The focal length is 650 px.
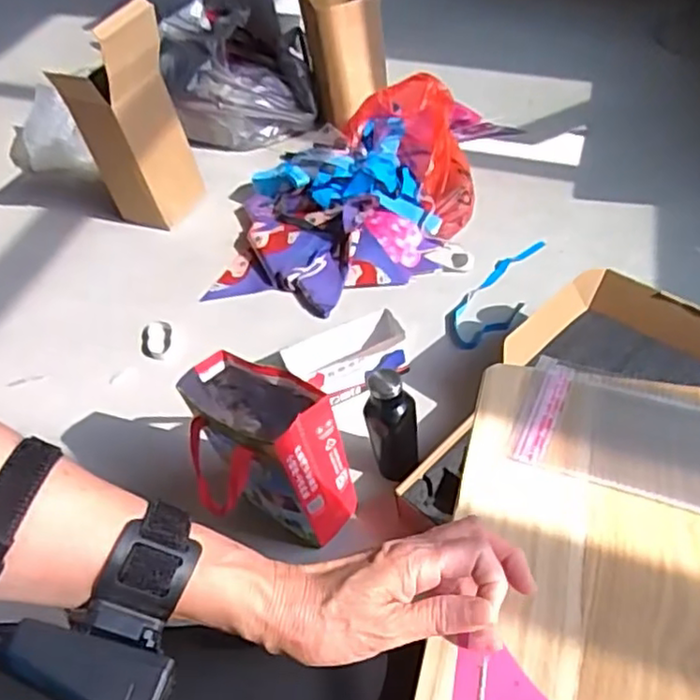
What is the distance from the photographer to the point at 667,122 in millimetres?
1630

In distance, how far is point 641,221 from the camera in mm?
1415

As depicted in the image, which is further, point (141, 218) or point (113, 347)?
point (141, 218)

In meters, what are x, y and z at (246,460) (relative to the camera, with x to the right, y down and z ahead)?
(-0.132, 0.147, 0.859)

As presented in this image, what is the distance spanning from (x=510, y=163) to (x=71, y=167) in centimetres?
111.4

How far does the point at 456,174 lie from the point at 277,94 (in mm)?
590

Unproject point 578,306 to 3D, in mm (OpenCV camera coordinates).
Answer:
(409, -76, 1134)

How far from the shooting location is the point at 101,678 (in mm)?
285

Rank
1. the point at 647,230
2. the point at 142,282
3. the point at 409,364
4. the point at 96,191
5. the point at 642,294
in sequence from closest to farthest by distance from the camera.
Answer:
the point at 642,294 → the point at 409,364 → the point at 647,230 → the point at 142,282 → the point at 96,191

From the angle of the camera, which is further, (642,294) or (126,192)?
(126,192)

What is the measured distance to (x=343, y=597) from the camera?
1.012 ft

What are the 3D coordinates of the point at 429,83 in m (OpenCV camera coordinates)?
(0.186, -0.589, 1.523)

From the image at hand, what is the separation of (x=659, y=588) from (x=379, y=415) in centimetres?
59.1

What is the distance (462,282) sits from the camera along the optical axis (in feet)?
4.454

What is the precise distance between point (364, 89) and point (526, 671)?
1.659 meters

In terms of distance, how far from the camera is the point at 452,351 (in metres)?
1.225

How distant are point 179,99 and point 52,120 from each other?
32.3 centimetres

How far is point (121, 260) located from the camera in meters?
1.628

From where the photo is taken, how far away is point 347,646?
0.997ft

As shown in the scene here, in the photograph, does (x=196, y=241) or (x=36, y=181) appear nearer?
(x=196, y=241)

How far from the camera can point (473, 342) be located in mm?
1229

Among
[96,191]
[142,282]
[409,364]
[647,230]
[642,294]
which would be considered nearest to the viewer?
[642,294]

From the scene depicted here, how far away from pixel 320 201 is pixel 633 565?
47.81 inches
